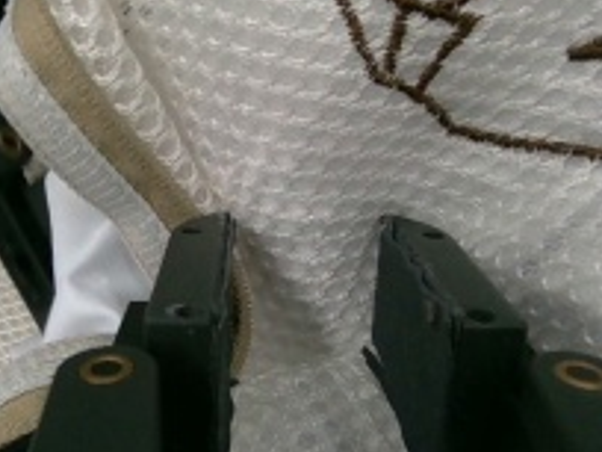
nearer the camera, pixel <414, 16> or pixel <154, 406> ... pixel <154, 406>
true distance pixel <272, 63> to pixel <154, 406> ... 0.08 metres
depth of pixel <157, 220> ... 0.14 metres
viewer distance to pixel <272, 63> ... 0.12 metres
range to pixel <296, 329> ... 0.14 metres
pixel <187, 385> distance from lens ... 0.07 metres
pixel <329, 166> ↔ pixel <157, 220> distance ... 0.04 metres
